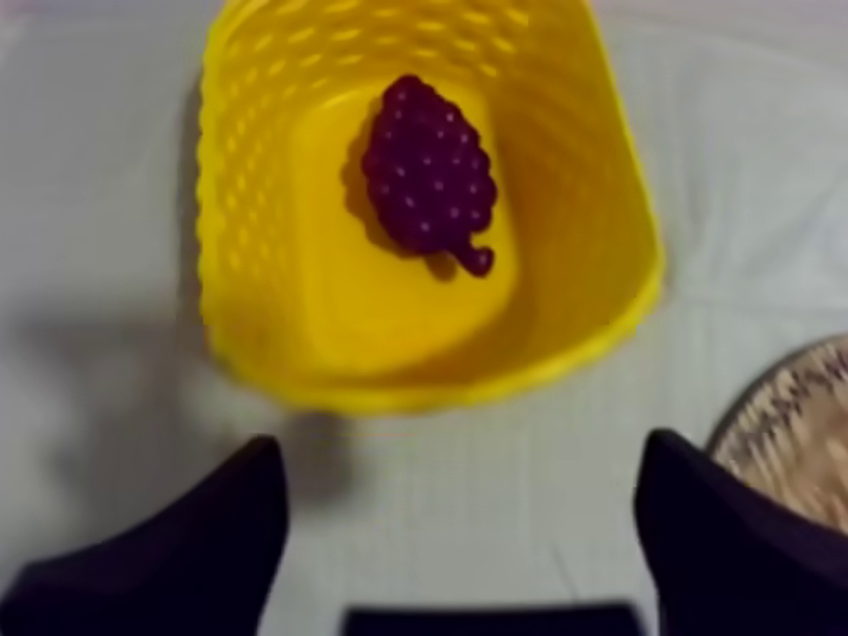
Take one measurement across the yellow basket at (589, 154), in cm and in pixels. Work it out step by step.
Physical size ≈ 19.3 cm
Opposite edges: (198, 208), (650, 208)
Size in the image = 650 - 198 = 452 px
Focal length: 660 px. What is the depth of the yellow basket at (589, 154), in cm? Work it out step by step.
Distance = focal length · physical size / size in the image = 660 · 19.3 / 452 = 28.2 cm
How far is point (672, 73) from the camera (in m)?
0.424
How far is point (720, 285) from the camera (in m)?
0.389
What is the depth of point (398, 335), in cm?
36.7
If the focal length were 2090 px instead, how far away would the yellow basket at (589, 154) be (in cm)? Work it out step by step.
Distance = focal length · physical size / size in the image = 2090 · 19.3 / 452 = 89.2 cm
